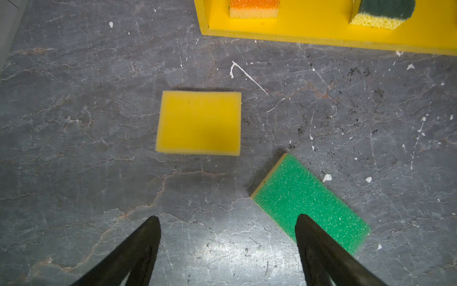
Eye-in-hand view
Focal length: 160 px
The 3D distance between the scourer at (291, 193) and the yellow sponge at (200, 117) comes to 13.3 cm.
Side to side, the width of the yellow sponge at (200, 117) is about 9.7 cm.
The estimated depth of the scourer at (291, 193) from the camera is 18.3 cm.
